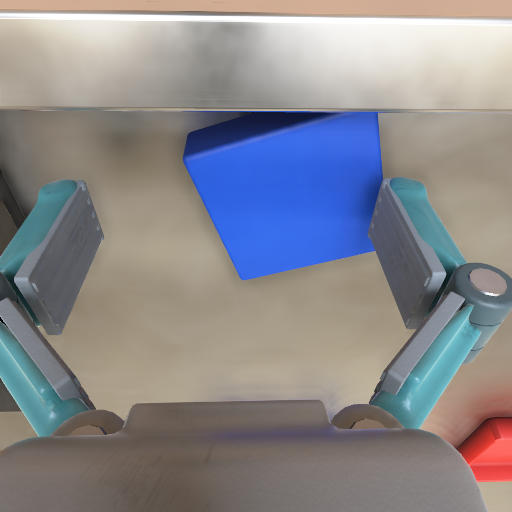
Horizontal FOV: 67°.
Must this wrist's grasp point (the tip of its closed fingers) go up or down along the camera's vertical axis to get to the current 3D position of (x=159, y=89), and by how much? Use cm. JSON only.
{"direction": "up", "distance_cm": 2.8}

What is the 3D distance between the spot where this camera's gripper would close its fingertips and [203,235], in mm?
50

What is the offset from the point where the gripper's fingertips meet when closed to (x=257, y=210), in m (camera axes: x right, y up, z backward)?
(0.007, 0.000, -0.012)

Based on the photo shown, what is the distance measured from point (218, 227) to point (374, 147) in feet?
0.21

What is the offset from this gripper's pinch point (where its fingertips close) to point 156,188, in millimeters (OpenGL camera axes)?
(-35, 11, -27)

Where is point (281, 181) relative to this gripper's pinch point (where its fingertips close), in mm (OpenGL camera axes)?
(16, 10, -3)

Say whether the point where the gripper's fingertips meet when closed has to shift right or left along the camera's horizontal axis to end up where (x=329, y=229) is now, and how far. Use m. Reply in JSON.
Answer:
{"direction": "right", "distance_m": 0.036}

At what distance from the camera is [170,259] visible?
0.628 ft

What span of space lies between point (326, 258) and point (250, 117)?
2.60 inches

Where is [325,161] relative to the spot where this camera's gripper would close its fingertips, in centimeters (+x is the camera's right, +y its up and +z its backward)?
(3.1, 1.5, 0.2)

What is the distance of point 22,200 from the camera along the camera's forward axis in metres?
0.17

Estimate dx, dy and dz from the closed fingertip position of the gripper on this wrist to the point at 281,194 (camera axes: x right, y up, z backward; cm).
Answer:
(1.6, 0.6, -0.7)

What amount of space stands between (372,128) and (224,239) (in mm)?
69

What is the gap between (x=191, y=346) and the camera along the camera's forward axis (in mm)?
245

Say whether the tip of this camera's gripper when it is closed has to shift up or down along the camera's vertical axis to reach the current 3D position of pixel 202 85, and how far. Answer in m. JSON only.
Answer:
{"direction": "up", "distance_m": 0.029}

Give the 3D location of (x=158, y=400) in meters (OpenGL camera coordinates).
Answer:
(-0.074, -0.110, -0.295)

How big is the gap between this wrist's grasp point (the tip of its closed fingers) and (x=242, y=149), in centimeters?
2.0

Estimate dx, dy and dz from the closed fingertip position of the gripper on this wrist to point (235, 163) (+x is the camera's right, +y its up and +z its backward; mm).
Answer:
(0, 15, 3)

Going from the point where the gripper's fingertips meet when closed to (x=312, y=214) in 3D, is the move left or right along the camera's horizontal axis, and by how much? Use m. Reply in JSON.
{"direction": "right", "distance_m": 0.029}

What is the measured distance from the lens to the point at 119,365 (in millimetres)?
259
